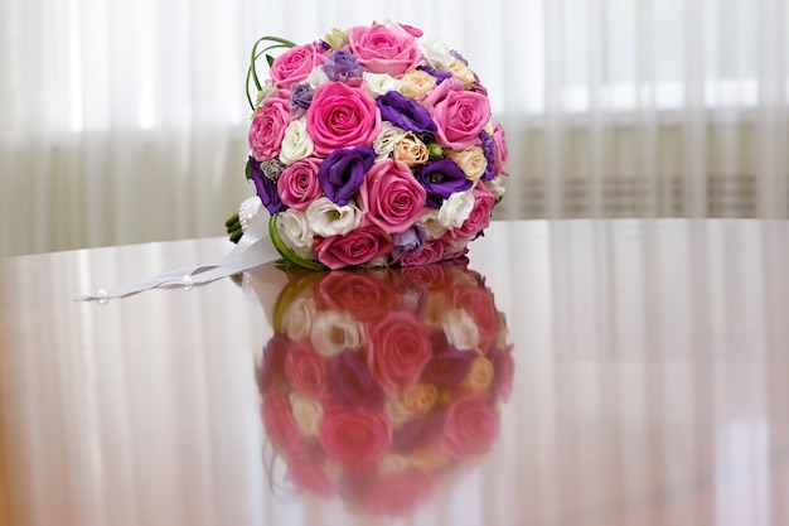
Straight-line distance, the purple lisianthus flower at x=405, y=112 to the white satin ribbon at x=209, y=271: 0.24 m.
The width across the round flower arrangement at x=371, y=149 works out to 0.24 m.
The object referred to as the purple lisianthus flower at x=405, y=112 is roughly 0.06 m long.
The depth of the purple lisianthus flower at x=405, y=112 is 1.62 m.
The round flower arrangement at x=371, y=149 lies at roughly 1.58 m from the camera.
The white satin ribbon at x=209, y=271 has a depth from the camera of 1.63 m.
